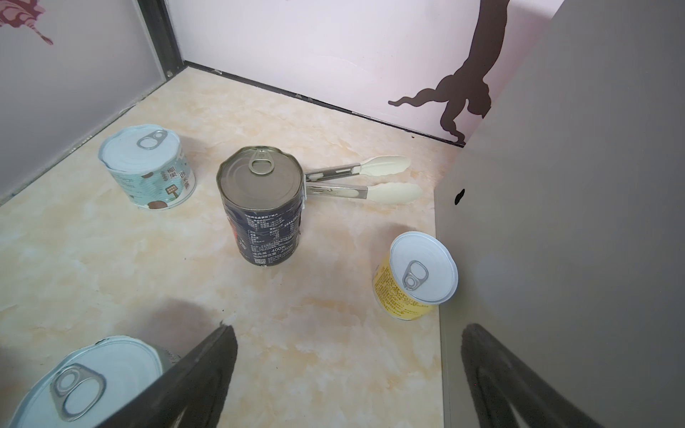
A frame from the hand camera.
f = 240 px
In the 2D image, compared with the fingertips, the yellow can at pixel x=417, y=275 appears higher.
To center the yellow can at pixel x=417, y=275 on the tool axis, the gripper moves 7.4 cm right and 8.2 cm down.
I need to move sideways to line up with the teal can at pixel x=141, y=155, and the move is 22.0 cm left.
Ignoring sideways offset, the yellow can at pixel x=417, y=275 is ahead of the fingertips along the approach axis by 12.4 cm.
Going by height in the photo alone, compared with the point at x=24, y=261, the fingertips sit lower.
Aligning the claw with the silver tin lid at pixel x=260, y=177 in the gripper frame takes 7.6 cm left and 1.0 cm up.
